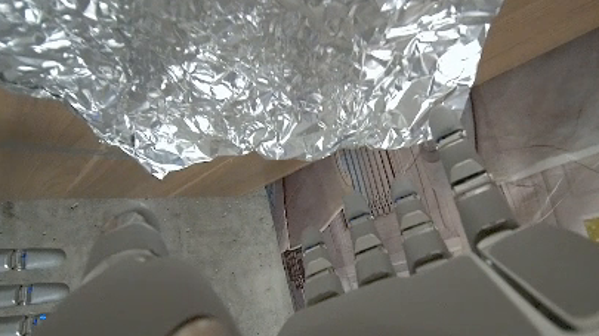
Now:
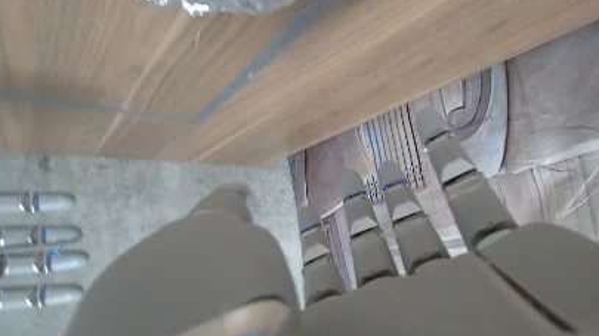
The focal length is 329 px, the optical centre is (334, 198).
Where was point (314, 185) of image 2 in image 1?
[294, 212]
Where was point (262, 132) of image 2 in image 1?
[241, 164]
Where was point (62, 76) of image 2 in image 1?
[40, 121]
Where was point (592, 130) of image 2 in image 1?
[551, 149]
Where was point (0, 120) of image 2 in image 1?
out of view
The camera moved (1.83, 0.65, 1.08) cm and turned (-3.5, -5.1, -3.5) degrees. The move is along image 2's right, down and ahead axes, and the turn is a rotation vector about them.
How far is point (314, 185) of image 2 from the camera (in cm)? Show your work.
Same point in image 1: (294, 212)
Lens distortion: small
Without the rotation = (294, 212) rotated by (3.5, 5.1, 3.5) degrees = (323, 190)
Parallax in x = 323 - 314 = 9 px, too small to triangulate
Depth ~ 69.0 cm
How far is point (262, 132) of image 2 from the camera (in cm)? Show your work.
Same point in image 1: (241, 164)
Lens distortion: small
Without the rotation = (241, 164) rotated by (3.5, 5.1, 3.5) degrees = (274, 140)
Parallax in x = 274 - 262 = 12 px
Pixels from centre = 274 - 334 = -60 px
Depth = (focal length * move right - pixels from centre * move ahead) / parallax = (329 * 1.83 - (-60) * 1.08) / 12 = (602.07 - (-64.8)) / 12 = 666.87 / 12 = 55.6 cm
